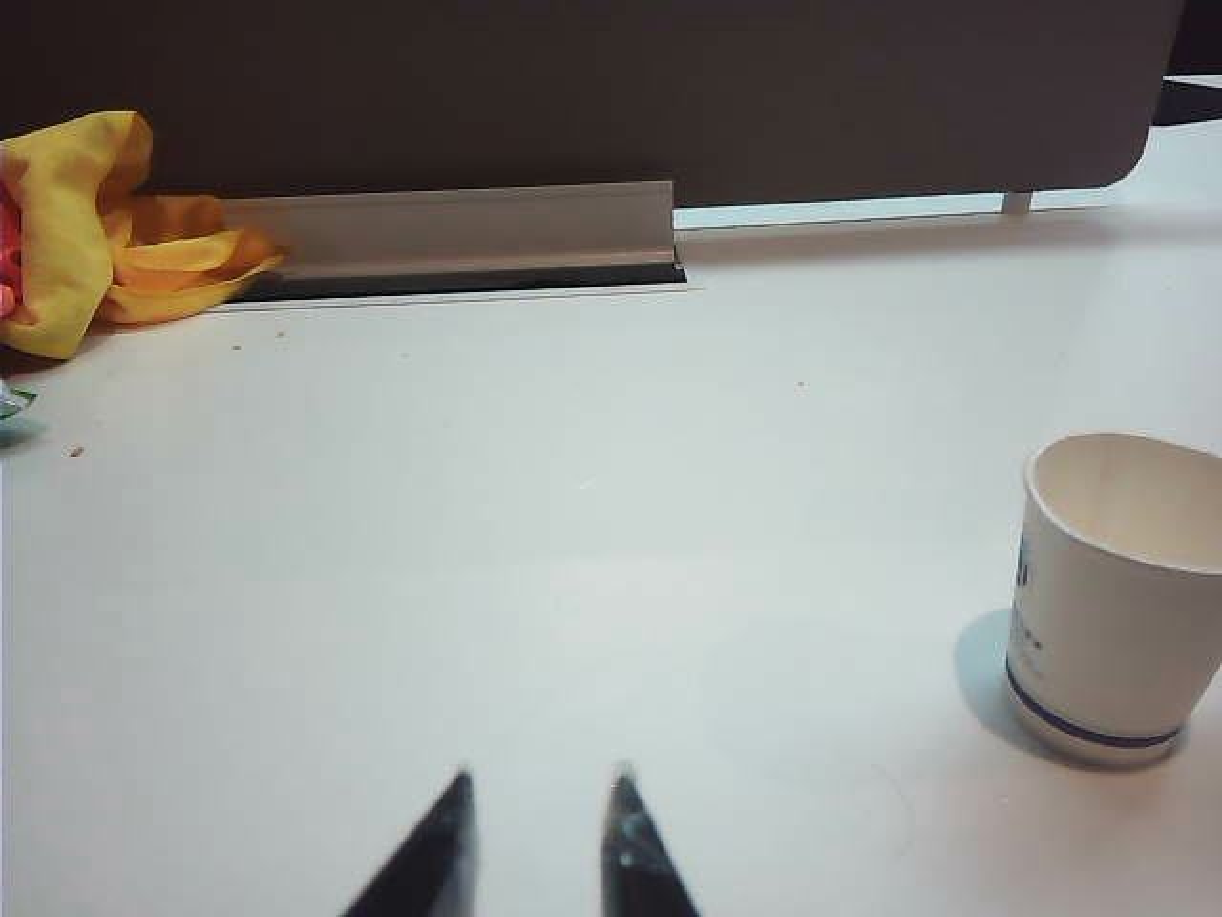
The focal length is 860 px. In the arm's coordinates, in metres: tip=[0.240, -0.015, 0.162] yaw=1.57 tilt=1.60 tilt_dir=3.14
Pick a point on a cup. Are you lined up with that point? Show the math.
Cup: at (1114, 654)
Where the gripper would land if lowered vertically: below the picture
Offset right in the picture ≈ 0.139 m
Offset up in the picture ≈ 0.128 m
Picture right, in the arm's axes = (cos(yaw), sin(yaw)) = (cos(1.57), sin(1.57)) = (0.001, 1.000)
Picture up, in the arm's axes = (-sin(yaw), cos(yaw)) = (-1.000, 0.001)
Move = offset right * picture right + offset up * picture up = 0.139 * (0.001, 1.000) + 0.128 * (-1.000, 0.001) = (-0.128, 0.139) m
New position = tip + move = (0.240, -0.015) + (-0.128, 0.139) = (0.112, 0.124) m
Distance to move = sqrt((-0.128)^2 + 0.139^2) = 0.189 m
Lined up (within 0.02 m)? 0.189 >= 0.02, so no
